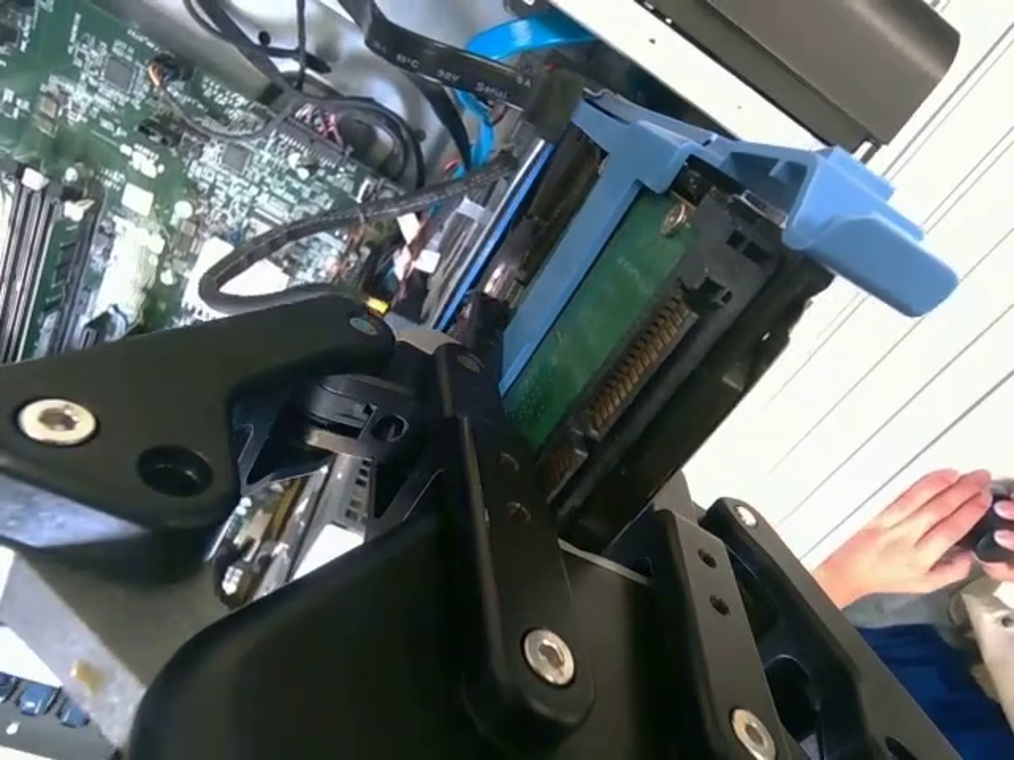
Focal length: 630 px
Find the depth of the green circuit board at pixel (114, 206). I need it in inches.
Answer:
12.4
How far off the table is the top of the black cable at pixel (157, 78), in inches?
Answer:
0.7
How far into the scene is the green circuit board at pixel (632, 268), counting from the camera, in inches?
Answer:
4.5
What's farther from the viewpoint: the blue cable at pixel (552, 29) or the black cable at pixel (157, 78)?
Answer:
black cable
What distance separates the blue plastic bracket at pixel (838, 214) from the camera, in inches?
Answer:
3.1
